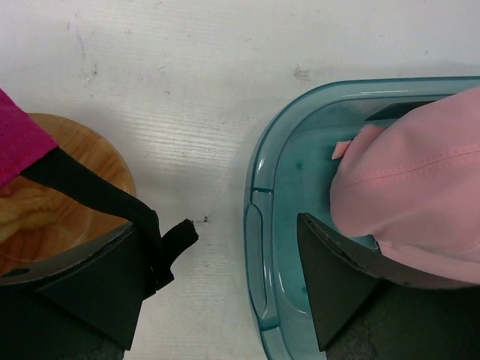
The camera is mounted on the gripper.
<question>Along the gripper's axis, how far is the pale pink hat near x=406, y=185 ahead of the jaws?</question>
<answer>49 millimetres</answer>
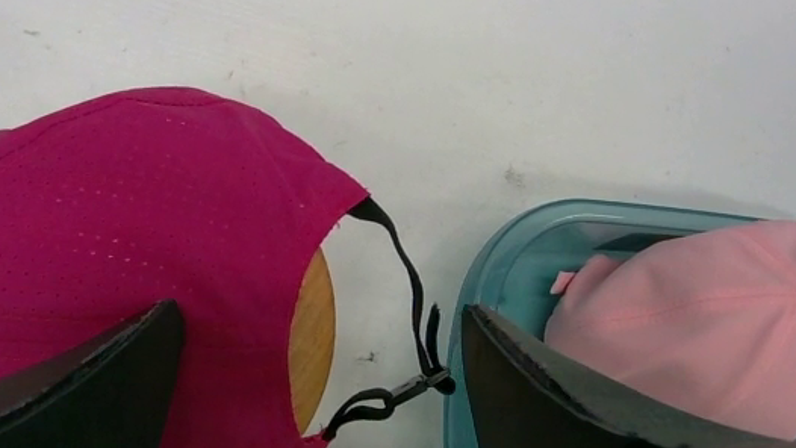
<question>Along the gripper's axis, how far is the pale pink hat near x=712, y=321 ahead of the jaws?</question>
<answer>91 millimetres</answer>
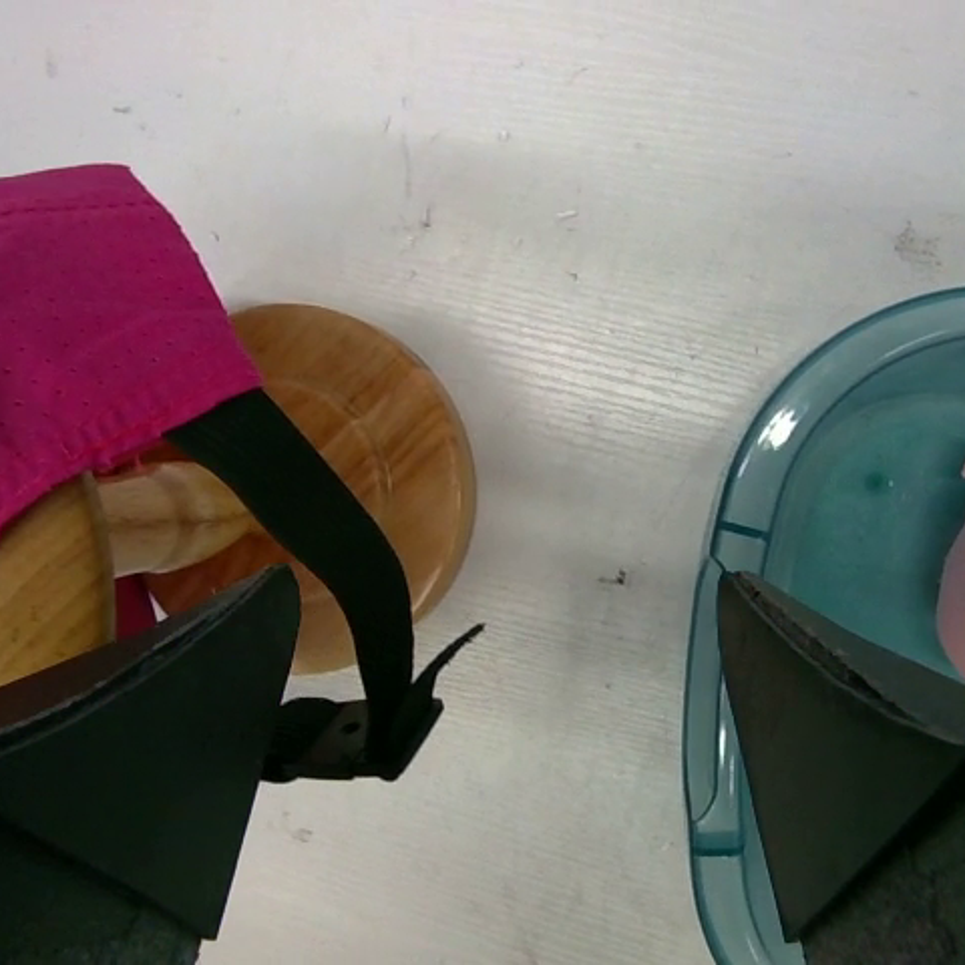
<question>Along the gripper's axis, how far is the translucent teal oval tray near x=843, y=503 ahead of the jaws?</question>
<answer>112 millimetres</answer>
